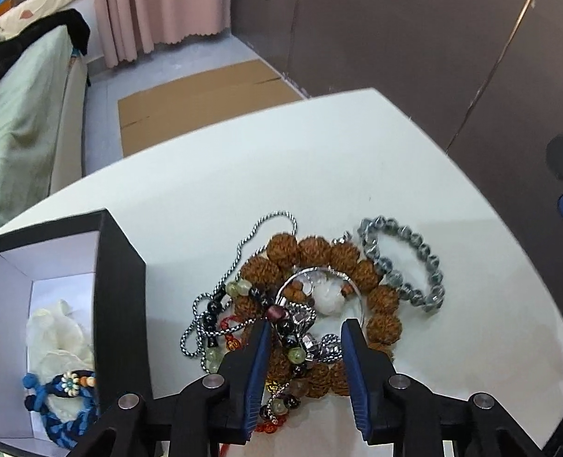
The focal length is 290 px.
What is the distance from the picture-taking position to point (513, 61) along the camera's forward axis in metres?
0.32

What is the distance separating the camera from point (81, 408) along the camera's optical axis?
3.93 inches

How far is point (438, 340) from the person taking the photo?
0.14 meters

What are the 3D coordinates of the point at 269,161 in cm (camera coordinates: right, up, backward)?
(-1.0, 5.0, -21.3)

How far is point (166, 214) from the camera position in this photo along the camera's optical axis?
184mm

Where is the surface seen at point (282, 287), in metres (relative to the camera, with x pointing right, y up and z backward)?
(0.000, -0.031, -0.147)

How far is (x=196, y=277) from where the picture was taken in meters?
0.16

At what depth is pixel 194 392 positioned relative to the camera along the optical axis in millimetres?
64

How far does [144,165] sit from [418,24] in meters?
0.64

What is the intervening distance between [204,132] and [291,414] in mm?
218

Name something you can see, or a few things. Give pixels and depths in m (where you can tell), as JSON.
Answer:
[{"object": "white table", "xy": [302, 153], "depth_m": 0.219}, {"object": "black box", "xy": [121, 303], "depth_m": 0.117}, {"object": "blue braided bracelet", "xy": [63, 413]}]

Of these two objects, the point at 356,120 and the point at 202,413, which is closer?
the point at 202,413

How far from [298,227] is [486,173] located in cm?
53.6

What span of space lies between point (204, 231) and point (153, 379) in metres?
0.10

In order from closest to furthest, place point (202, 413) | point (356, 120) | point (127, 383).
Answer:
point (202, 413), point (127, 383), point (356, 120)

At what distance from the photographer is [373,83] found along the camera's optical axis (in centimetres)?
69.3

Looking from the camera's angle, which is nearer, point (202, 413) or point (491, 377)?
point (202, 413)

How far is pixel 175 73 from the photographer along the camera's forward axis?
3.669ft
